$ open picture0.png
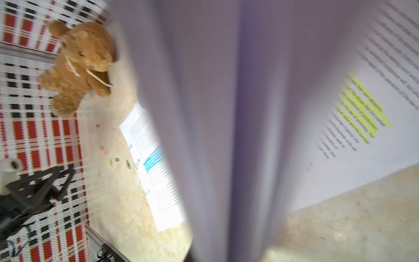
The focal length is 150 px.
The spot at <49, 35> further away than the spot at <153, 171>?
Yes.
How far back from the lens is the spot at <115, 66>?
About 0.449 metres.
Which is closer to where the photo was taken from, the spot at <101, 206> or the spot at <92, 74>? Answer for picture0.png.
The spot at <92, 74> sits closer.
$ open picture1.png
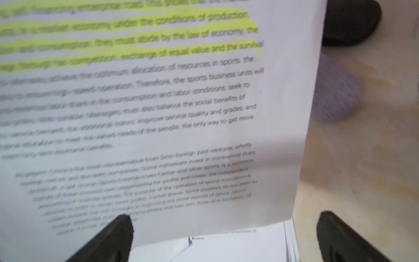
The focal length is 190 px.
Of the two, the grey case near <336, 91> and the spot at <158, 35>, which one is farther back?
That's the grey case near <336, 91>.
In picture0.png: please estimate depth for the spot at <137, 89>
Maybe 0.393 metres.
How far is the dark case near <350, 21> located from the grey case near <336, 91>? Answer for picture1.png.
Straight line: 0.104 metres.
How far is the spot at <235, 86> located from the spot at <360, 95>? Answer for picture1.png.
It comes to 0.184 metres.
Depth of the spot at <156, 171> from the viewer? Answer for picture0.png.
Around 0.373 metres.
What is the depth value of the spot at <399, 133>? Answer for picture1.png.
Estimated at 0.186 metres.
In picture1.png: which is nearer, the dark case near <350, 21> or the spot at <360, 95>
Going with the spot at <360, 95>.
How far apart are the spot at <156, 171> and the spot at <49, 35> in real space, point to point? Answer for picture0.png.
I get 0.650 metres.
